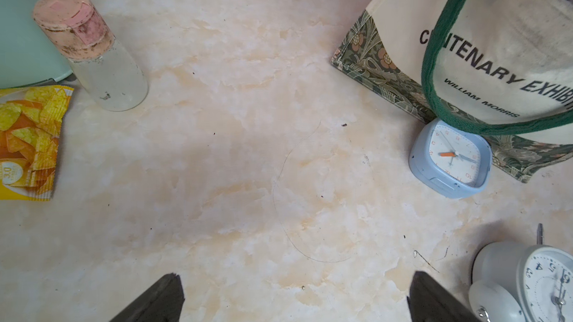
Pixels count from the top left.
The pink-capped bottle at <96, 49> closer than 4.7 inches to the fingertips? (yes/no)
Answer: no
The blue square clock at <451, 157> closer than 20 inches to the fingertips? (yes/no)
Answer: yes
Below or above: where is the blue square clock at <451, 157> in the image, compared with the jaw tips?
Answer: above
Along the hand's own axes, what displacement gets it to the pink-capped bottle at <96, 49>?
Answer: left: 7.6 inches; up: 2.7 inches; forward: 7.5 inches
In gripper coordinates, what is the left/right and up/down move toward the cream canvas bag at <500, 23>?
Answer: right: 6.5 inches; up: 3.5 inches
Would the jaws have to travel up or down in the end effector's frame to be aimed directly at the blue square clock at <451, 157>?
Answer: down
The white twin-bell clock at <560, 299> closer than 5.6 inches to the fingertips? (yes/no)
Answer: no
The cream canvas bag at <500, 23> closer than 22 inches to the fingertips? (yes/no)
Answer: yes
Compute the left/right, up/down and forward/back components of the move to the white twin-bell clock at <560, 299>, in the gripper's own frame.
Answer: right: 11.1 inches; down: 6.0 inches; forward: 3.7 inches
